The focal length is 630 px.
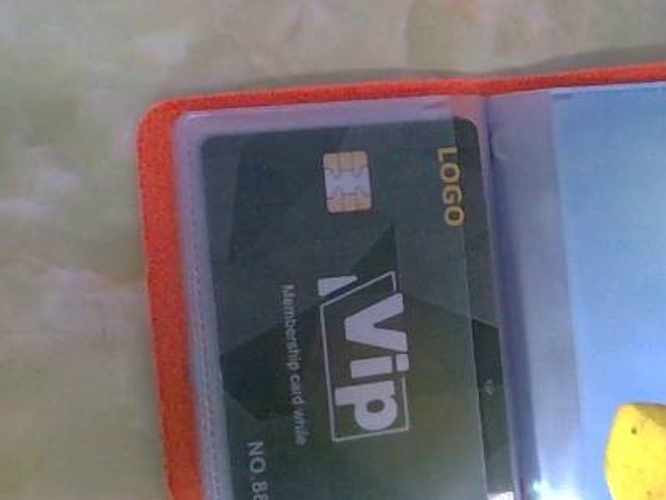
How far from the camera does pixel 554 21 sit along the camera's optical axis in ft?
0.460

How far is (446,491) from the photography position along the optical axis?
0.124 meters

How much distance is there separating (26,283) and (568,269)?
105 millimetres

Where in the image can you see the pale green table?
[19,59]

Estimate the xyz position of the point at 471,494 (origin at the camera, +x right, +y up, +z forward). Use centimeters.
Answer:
(2.6, -4.7, 12.6)

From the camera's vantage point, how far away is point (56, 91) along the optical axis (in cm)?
11.3

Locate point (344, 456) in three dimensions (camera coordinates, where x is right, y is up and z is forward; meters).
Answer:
(0.002, -0.038, 0.119)

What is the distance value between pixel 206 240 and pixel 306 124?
2.8 cm

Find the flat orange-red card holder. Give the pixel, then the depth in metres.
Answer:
(157, 345), 0.117 metres

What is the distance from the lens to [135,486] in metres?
0.120

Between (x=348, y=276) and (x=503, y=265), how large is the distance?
3.3cm

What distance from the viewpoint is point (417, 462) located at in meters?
0.122

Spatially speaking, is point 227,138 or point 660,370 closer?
point 227,138

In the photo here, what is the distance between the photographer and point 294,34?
12.5 cm

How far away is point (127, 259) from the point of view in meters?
0.118

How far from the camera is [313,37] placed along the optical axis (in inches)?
4.96

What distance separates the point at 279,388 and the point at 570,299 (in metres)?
0.060
